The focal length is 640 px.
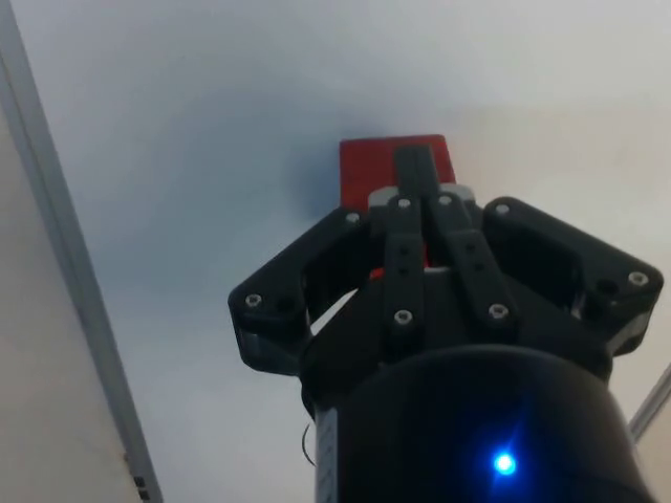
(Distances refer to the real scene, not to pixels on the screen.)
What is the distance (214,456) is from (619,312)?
1.397 ft

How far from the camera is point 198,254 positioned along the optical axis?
36.3cm

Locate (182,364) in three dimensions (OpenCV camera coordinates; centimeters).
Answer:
(-10.5, 6.9, 43.5)

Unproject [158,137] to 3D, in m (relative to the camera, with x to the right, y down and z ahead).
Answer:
(-0.086, -0.061, 0.310)

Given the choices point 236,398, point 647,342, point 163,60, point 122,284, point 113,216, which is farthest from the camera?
point 236,398

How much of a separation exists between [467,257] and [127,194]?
0.231m

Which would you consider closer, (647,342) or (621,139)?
(621,139)

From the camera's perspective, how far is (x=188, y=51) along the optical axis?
279 mm

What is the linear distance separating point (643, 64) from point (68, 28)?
0.249m

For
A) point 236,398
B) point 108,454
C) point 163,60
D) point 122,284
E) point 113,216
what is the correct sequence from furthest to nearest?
point 108,454 → point 236,398 → point 122,284 → point 113,216 → point 163,60

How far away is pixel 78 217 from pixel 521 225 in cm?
25.3

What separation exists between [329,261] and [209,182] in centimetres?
16.6

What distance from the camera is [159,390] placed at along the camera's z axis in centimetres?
45.6

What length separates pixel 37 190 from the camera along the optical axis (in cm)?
33.4

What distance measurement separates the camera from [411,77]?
0.286 m

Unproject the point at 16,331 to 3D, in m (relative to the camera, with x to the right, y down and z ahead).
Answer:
(-0.208, 0.045, 0.416)

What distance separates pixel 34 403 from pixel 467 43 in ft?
1.299

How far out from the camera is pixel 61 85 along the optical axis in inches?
11.49

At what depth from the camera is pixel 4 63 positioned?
0.934 feet

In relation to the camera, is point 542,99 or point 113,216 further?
point 113,216

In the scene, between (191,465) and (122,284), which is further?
(191,465)

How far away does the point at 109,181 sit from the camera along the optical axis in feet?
1.079

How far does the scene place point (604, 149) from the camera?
0.313 m
